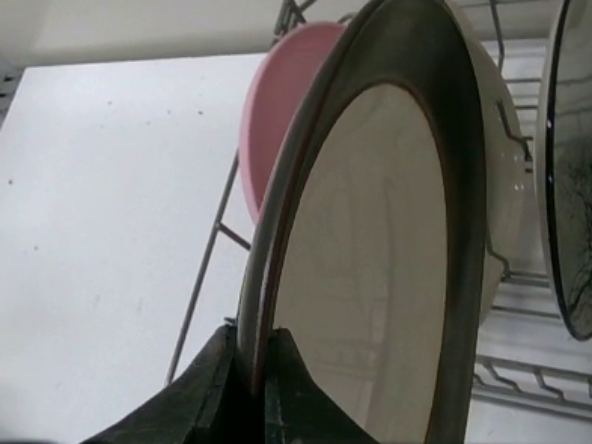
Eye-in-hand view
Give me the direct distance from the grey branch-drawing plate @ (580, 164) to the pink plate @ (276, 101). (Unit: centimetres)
About 20.6 cm apart.
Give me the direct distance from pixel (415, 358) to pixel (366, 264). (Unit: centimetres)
About 6.1 cm apart.
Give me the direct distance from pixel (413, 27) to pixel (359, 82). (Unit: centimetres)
About 2.8 cm apart.
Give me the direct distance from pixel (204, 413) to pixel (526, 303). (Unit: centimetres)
About 42.6 cm apart.
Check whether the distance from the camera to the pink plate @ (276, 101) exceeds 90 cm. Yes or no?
No.
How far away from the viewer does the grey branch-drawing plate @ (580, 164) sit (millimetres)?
Somewhere near 399 mm.
